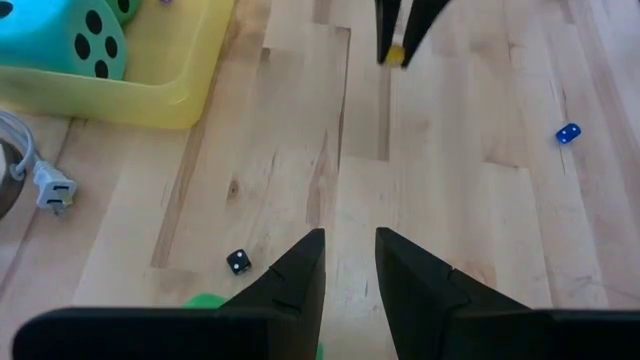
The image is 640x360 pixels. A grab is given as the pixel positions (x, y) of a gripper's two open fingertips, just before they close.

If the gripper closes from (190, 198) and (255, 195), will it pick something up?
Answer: No

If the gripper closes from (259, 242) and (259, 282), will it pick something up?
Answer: No

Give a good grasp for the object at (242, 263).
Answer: [[217, 277], [260, 249]]

